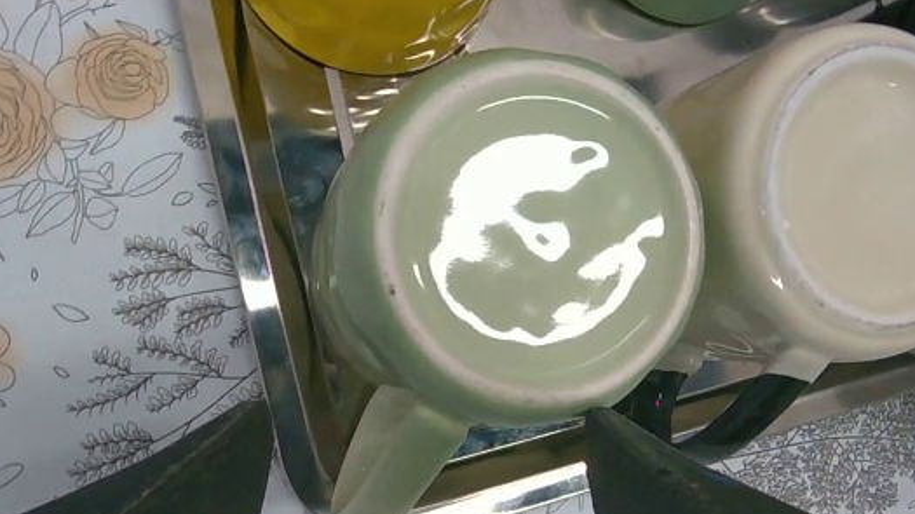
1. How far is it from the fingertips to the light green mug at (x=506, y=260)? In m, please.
0.039 m
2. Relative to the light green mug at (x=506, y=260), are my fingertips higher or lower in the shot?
lower
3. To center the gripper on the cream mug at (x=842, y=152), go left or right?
right
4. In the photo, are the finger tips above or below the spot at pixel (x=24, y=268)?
below
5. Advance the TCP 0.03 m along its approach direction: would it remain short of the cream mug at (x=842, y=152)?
yes
